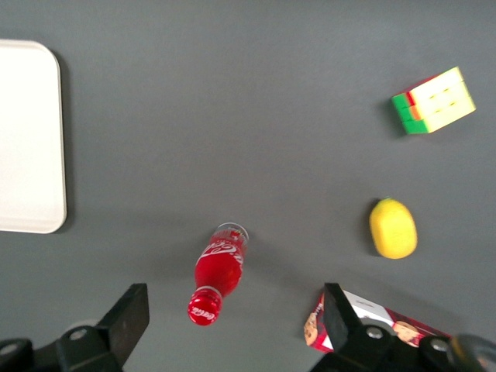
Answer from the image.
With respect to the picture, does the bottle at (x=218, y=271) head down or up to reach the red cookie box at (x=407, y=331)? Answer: Down
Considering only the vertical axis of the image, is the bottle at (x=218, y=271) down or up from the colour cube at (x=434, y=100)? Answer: Down
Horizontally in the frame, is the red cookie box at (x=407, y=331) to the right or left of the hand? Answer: Right
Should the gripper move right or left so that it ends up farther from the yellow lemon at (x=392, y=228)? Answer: Left
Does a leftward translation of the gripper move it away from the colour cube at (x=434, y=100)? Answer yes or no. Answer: Yes
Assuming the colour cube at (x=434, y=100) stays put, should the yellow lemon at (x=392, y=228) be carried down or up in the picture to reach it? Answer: Up
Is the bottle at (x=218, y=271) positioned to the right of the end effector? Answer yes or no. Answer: No
